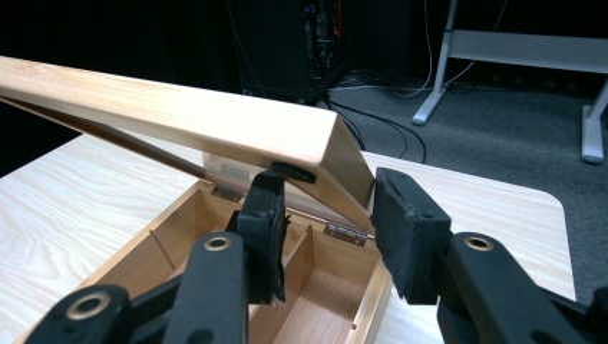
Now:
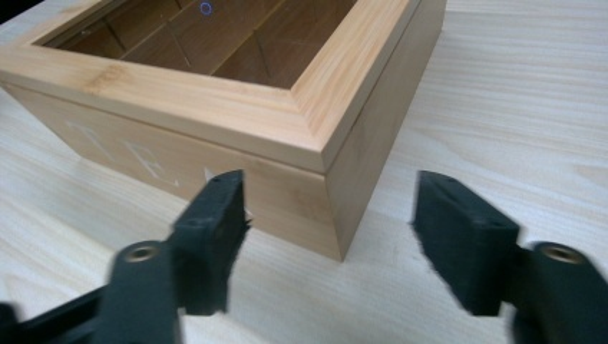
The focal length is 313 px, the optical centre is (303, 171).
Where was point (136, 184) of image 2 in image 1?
out of view
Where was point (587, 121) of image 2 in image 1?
out of view
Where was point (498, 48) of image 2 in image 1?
[437, 330]
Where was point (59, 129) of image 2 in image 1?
out of view
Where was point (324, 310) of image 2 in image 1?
out of view
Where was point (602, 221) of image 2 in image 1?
out of view
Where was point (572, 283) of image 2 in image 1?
on the gripper
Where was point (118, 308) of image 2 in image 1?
on the gripper
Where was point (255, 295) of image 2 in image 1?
out of view
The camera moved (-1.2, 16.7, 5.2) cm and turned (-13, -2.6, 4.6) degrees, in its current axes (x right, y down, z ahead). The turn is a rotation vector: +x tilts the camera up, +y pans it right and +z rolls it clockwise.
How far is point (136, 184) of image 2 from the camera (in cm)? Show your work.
Match in image 1: out of view, so can't triangulate
Depth ≈ 22.4 cm
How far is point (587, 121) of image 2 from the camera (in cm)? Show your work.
Match in image 1: out of view, so can't triangulate
Depth ≈ 19.1 cm
